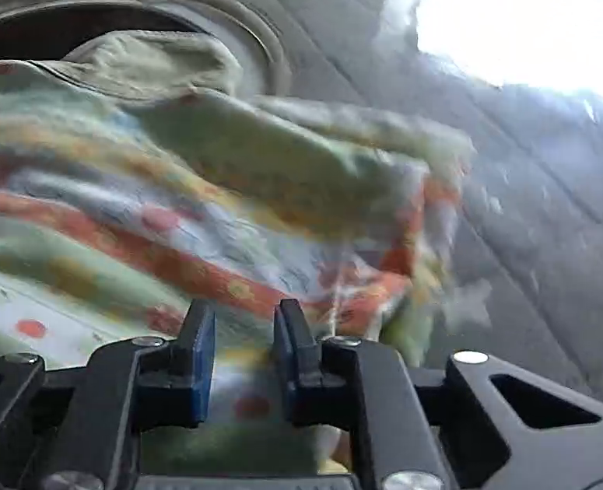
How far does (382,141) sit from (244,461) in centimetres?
14.1

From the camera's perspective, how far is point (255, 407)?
0.141 meters

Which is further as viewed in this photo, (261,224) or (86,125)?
(86,125)

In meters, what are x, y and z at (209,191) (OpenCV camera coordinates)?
(-0.033, -0.019, 0.206)

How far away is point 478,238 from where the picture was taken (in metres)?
0.216

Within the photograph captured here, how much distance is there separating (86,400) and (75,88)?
0.661ft

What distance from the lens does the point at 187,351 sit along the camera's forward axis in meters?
0.108

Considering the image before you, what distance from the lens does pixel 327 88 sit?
284 millimetres

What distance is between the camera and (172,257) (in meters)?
0.184

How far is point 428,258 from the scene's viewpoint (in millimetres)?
193

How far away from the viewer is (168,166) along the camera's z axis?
21.0 centimetres

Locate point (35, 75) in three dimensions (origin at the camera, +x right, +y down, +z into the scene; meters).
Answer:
(-0.125, -0.078, 0.244)

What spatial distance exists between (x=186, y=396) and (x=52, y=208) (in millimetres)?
127

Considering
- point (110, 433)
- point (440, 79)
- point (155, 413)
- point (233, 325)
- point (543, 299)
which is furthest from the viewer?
point (440, 79)

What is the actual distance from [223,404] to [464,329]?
88mm

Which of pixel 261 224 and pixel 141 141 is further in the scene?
pixel 141 141

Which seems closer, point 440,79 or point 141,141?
point 141,141

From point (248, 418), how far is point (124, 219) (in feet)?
0.287

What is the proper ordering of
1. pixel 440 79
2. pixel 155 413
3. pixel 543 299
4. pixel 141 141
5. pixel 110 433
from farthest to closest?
pixel 440 79 > pixel 141 141 > pixel 543 299 > pixel 155 413 > pixel 110 433

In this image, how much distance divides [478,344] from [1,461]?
153 millimetres

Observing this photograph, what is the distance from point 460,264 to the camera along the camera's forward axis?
207 mm

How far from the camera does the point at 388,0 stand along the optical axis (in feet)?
1.184

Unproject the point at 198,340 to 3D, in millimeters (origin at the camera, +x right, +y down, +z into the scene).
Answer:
(-20, 19, 114)
